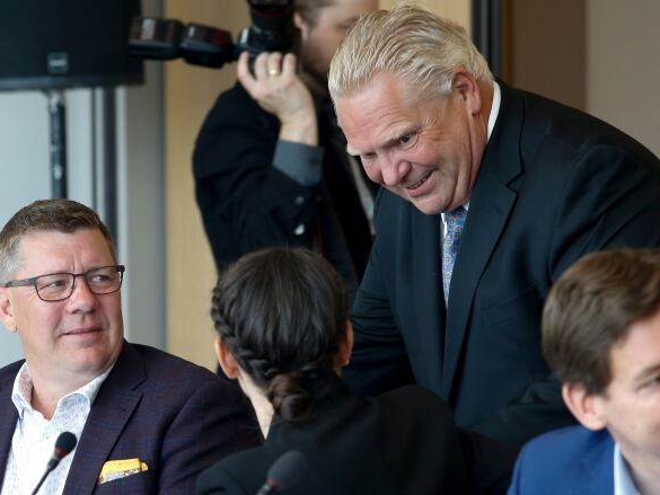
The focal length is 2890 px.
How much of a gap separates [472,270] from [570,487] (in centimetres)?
95

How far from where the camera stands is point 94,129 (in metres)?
10.3

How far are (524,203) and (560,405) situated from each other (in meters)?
0.47

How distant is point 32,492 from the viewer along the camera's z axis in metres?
4.55

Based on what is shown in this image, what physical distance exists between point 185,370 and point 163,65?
559 cm

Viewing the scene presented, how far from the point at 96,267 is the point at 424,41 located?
86 centimetres

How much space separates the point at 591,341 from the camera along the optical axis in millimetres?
3450

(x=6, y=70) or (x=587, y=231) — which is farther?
(x=6, y=70)

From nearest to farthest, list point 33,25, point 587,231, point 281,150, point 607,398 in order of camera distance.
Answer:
1. point 607,398
2. point 587,231
3. point 281,150
4. point 33,25

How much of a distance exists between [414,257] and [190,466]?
0.55 metres

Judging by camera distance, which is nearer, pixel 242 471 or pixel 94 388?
pixel 242 471

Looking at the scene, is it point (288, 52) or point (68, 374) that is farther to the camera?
point (288, 52)

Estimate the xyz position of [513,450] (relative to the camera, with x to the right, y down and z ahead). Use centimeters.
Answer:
(26, 28, 403)

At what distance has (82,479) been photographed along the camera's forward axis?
4777mm

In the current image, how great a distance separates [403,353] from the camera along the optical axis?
521 centimetres

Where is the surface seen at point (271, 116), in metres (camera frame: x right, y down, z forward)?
(-0.15, -0.34, 7.52)

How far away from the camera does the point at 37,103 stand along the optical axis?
10.5 metres

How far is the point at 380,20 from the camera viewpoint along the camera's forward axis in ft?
15.0

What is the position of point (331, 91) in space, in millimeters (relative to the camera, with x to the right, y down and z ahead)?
(2, -252, 4680)

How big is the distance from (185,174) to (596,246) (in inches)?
233

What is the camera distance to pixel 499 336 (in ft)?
15.0

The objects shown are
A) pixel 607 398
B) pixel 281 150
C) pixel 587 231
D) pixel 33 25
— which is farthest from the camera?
pixel 33 25

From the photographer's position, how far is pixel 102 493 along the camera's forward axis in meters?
4.75
